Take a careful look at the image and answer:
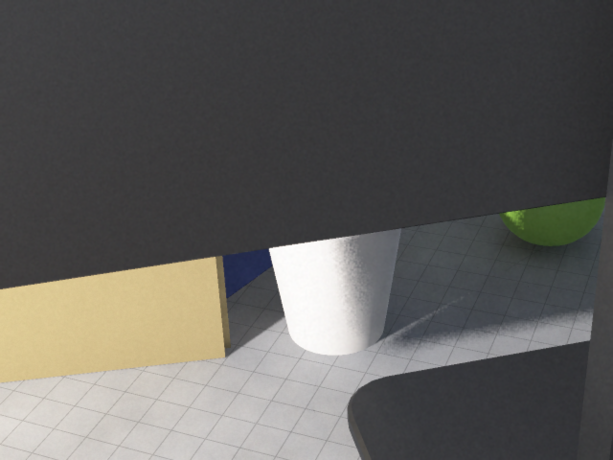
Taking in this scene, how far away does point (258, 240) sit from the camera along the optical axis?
367 mm

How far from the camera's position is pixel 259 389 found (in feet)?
1.75

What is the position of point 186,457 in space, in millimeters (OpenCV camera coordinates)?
(-55, 105, 493)

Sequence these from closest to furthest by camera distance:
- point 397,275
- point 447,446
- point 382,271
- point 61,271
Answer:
point 61,271, point 447,446, point 382,271, point 397,275

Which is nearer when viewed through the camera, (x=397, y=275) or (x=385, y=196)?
(x=385, y=196)

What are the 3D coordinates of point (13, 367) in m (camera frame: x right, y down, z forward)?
(-0.148, 0.070, 0.543)

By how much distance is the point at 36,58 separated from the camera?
0.32 meters

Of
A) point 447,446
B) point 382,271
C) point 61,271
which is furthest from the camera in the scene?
point 382,271

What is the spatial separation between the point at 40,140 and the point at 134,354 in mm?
235

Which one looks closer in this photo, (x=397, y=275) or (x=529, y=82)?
(x=529, y=82)

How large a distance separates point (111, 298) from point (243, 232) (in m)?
0.18

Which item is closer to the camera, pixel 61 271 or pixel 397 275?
pixel 61 271

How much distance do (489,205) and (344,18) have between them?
0.09m

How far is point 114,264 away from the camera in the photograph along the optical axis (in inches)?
14.15

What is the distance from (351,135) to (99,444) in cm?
22.8

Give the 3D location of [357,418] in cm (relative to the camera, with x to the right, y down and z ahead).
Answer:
(2.4, 8.7, 49.7)

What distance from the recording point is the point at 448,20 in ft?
1.13

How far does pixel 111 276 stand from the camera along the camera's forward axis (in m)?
0.52

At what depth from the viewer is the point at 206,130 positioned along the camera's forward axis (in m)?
0.34

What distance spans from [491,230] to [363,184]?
0.31 metres

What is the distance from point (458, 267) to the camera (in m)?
0.62

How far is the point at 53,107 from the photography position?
328 mm

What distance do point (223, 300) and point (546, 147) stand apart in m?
0.23
